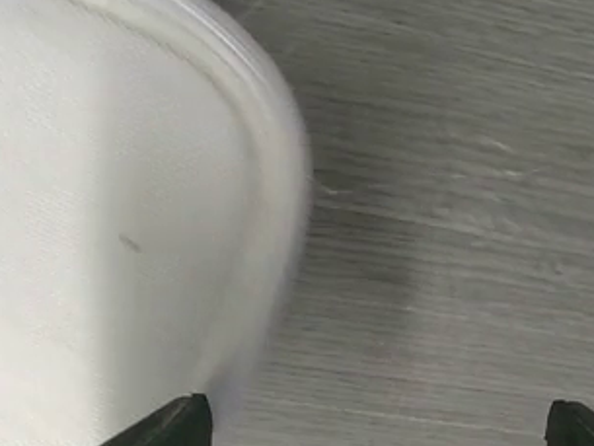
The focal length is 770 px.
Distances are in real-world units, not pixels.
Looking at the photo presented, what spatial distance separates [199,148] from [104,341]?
0.065 m

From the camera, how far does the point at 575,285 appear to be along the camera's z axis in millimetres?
241

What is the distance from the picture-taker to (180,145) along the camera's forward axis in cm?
22.8

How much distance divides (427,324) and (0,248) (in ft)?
0.427

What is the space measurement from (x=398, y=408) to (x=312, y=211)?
0.070 metres

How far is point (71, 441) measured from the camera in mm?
242

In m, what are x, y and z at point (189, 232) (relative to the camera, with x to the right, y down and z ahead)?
(-0.031, 0.003, 0.232)

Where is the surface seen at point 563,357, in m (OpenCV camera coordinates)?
(0.089, 0.044, 0.244)

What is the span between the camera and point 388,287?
0.241 metres

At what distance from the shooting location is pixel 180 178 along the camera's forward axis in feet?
0.754

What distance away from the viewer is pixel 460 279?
0.241m

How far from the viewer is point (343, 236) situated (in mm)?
240

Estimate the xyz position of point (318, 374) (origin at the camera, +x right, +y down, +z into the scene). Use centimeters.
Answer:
(0.7, 4.9, 24.5)

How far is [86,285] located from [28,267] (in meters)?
0.017

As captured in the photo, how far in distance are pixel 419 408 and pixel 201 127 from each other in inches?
4.39

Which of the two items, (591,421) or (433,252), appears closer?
(591,421)

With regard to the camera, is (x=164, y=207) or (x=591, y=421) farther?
(x=164, y=207)

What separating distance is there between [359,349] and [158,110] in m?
0.094

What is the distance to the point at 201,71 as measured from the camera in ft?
0.738

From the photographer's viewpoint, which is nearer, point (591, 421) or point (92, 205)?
point (591, 421)

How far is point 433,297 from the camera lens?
9.52 inches
